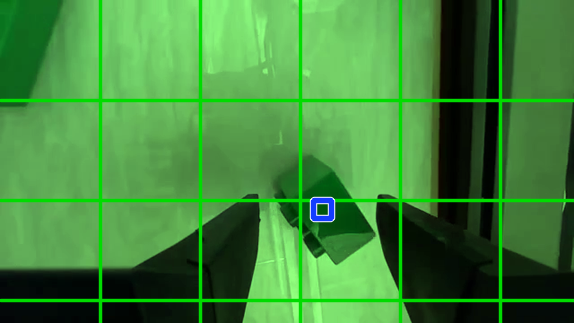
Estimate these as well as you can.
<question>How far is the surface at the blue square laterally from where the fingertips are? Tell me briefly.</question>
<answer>2 mm to the right, approximately.</answer>
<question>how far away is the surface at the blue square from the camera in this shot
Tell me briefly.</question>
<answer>I'd say 110 mm.</answer>
